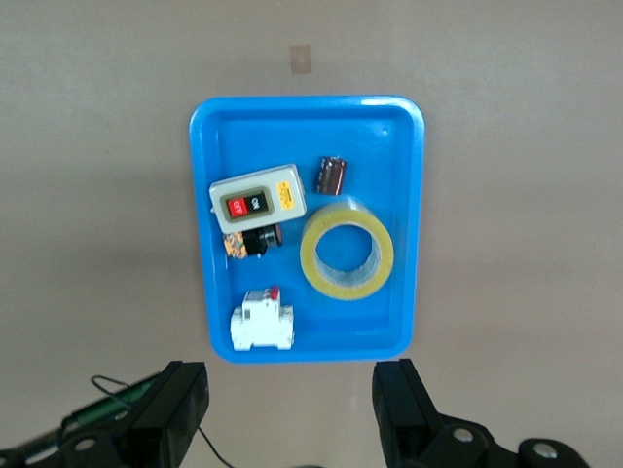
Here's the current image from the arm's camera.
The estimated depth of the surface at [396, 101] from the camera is 41.8 cm.
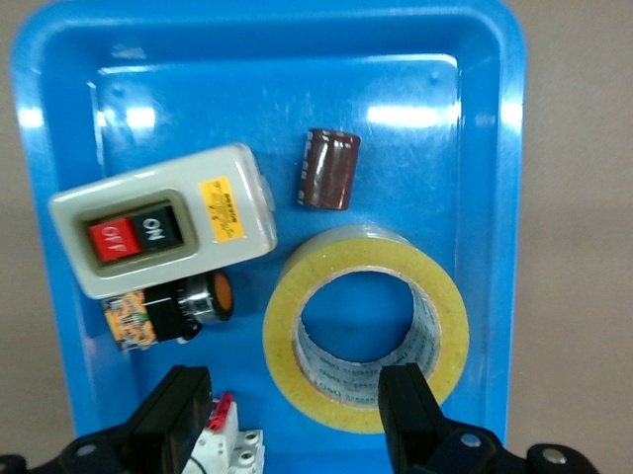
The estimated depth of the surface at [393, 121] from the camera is 22.8 cm.
